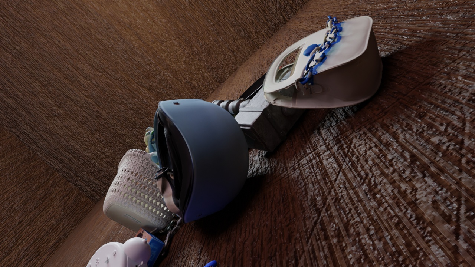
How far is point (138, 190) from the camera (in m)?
0.751
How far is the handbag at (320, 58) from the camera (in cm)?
58.0
